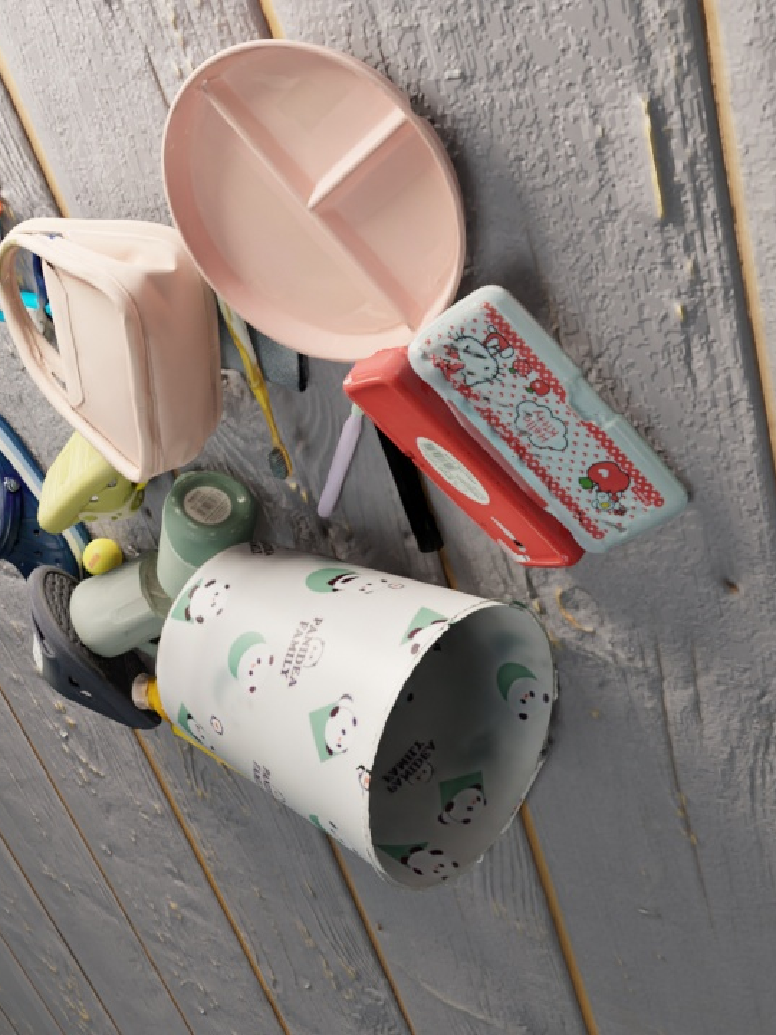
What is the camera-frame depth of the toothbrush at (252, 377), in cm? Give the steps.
Edges: (227, 304), (286, 480)
Actual span across the view ≈ 14.3 cm
Span in the image = √((286 - 227)² + (480 - 304)²) = 186 px
Focal length ≈ 1320 px
Depth = focal length × actual span / span in the image = 1320 × 14.3 / 186 = 101.5 cm
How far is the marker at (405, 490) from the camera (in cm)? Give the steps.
Edges: (377, 426), (422, 552)
Actual span across the view ≈ 10.1 cm
Span in the image = √((422 - 377)² + (552 - 426)²) = 134 px
Depth = focal length × actual span / span in the image = 1320 × 10.1 / 134 = 99.5 cm
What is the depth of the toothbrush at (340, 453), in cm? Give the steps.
Edges: (360, 406), (323, 518)
Actual span across the view ≈ 9.1 cm
Span in the image = √((360 - 323)² + (518 - 406)²) = 118 px
Depth = focal length × actual span / span in the image = 1320 × 9.1 / 118 = 101.8 cm
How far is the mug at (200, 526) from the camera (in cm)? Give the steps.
Edges: (176, 478), (176, 596)
Actual span across the view ≈ 10.5 cm
Span in the image = 596 - 478 = 118 px
Depth = focal length × actual span / span in the image = 1320 × 10.5 / 118 = 117.5 cm
